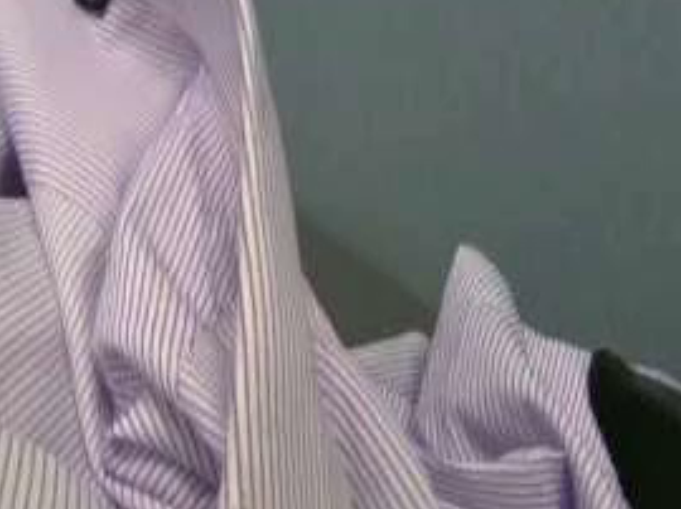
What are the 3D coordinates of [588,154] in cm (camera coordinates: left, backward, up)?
(-10.7, -39.5, 3.1)

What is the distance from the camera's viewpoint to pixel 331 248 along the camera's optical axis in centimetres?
42.7

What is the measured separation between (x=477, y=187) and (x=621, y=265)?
6.9 cm

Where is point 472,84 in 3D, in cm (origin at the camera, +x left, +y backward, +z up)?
(-5.7, -39.9, 5.6)

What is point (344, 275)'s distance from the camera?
41.4cm

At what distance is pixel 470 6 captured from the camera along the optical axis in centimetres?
39.0

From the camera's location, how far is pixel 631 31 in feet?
1.24

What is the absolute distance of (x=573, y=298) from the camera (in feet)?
1.36

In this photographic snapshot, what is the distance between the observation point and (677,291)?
0.40m

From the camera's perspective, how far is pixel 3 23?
0.24 metres

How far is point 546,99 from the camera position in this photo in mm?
393

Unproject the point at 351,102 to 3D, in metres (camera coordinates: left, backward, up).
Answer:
(-0.003, -0.415, 0.054)

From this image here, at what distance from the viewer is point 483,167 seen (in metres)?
0.41
